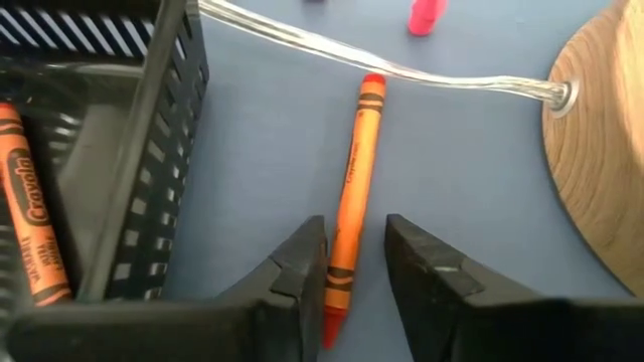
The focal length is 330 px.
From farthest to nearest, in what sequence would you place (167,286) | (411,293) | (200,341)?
(167,286) → (411,293) → (200,341)

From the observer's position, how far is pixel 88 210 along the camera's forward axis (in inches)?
4.23

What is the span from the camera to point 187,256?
0.349ft

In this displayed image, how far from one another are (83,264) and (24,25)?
84 millimetres

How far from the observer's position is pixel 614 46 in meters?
0.095

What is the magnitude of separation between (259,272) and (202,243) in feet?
0.154

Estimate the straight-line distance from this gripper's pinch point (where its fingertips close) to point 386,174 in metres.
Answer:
0.024

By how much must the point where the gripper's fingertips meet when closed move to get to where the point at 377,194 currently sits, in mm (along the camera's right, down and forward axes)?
(9, -14, 3)

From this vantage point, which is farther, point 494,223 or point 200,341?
point 494,223

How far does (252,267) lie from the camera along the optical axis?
0.347 ft

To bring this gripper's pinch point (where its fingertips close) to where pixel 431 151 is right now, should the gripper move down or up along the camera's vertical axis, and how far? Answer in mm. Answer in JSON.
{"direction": "up", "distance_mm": 29}

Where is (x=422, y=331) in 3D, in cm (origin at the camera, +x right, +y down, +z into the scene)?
(2.4, 3.6, 7.7)

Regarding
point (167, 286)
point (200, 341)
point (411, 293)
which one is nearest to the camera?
point (200, 341)

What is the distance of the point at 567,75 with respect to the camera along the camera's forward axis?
0.368 ft

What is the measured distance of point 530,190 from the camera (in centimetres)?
11.3

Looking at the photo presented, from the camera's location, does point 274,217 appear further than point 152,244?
Yes

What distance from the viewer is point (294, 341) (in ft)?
0.199

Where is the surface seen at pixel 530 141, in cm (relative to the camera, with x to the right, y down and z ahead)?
(7.6, -1.4, 11.7)

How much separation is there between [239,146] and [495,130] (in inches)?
3.63

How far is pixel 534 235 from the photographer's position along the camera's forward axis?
0.109 m

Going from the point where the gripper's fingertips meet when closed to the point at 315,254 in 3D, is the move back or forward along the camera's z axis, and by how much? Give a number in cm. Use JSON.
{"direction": "back", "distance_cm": 2.9}

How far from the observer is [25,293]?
10.1cm

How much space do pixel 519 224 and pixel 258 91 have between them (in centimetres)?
10.3

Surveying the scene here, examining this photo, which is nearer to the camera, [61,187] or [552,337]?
[552,337]

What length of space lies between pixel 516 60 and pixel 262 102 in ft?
0.324

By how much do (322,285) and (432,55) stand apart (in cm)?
9.4

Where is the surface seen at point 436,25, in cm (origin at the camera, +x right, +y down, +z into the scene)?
(4.6, -6.1, 12.9)
